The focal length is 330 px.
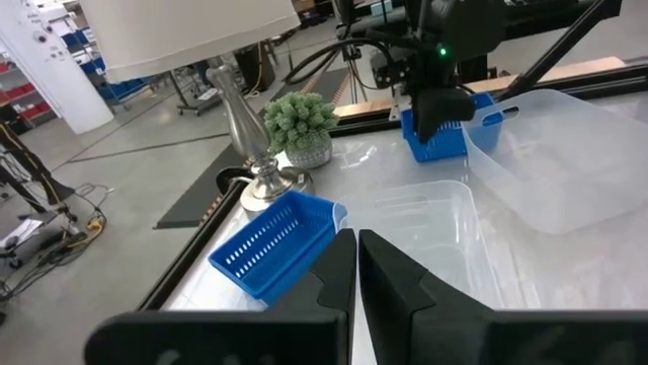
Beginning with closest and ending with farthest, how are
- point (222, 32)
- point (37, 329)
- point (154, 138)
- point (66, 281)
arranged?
point (222, 32)
point (37, 329)
point (66, 281)
point (154, 138)

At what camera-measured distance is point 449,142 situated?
0.532 m

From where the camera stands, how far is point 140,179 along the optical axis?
3.257m

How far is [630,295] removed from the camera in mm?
293

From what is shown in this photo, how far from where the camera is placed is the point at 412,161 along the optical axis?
574 mm

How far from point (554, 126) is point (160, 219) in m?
2.617

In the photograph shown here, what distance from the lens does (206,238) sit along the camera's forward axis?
56.0 cm

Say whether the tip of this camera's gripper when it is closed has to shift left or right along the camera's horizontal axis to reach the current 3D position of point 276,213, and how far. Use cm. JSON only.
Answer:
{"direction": "left", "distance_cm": 8.2}

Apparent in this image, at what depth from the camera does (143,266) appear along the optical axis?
82.00 inches

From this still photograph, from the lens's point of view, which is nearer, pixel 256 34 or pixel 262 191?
pixel 256 34

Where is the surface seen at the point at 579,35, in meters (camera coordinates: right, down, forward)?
(0.409, -0.242, 0.524)

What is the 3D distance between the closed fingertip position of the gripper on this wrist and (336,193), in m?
0.454

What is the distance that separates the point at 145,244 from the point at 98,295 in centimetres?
41.6

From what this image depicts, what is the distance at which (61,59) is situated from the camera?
14.458ft

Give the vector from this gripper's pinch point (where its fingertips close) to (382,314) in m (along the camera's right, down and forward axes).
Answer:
(0.003, 0.010, -0.035)

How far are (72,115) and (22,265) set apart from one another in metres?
2.843

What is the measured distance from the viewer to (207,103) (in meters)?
4.761

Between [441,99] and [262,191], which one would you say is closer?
[441,99]

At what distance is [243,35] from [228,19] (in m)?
0.022

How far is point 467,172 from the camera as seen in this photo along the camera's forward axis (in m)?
0.503

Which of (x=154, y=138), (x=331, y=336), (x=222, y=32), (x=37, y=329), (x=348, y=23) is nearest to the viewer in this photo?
(x=331, y=336)

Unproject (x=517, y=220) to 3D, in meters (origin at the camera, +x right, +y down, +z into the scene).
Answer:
(0.235, 0.043, 0.402)

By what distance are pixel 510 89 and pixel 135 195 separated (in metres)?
3.209

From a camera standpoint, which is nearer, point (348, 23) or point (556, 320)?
point (556, 320)

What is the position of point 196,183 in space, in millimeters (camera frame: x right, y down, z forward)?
(-1128, -24, 2837)

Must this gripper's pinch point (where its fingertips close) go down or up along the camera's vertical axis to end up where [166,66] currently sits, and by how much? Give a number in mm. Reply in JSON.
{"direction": "up", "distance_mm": 147}

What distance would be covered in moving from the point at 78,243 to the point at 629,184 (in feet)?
10.673
